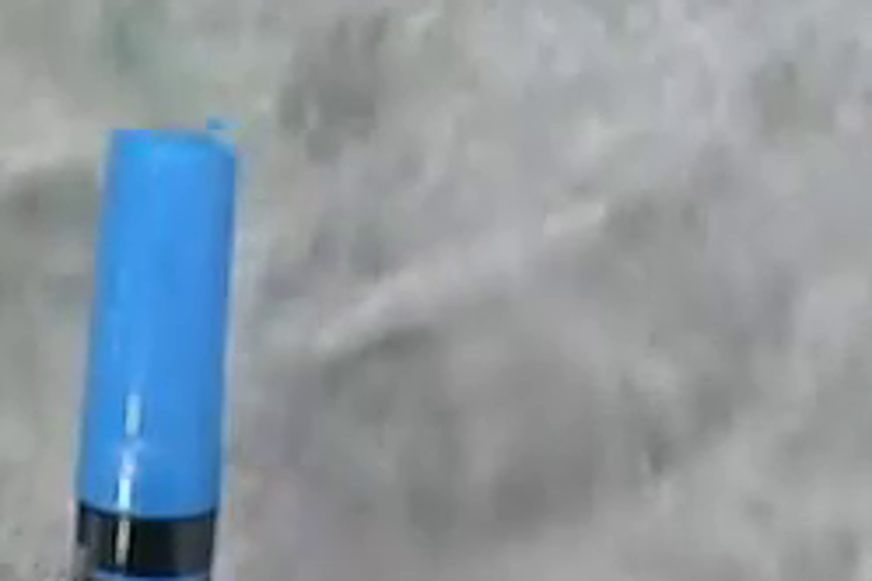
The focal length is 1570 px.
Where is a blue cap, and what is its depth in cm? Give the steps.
Position in the image: (148, 463)
Edge pixels: (147, 517), (166, 132)
Apparent span = √((166 − 147)² + (517 − 132)²) = 385 px
Physical span ≈ 3.0 cm
Distance from the camera = focal length × physical span / apparent span = 1570 × 3.0 / 385 = 12.2 cm
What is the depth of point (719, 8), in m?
0.15
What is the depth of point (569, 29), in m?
0.15
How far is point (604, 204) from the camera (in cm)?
16.0
